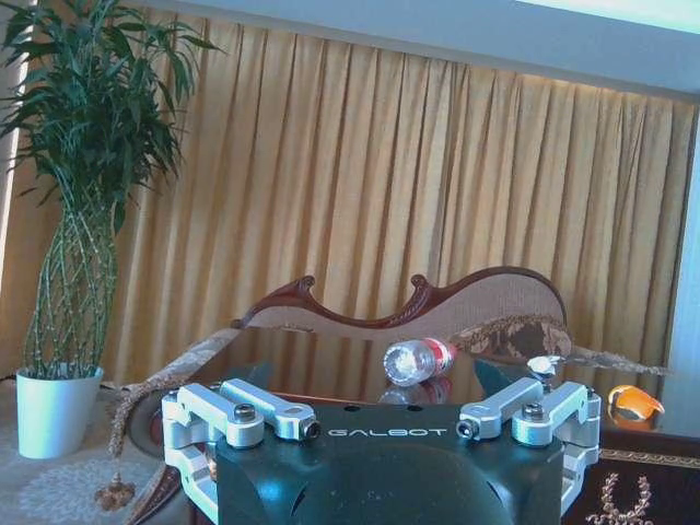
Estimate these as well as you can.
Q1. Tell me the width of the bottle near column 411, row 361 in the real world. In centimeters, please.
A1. Roughly 5.9 cm.

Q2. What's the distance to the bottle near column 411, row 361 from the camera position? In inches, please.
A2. Roughly 24.4 in.

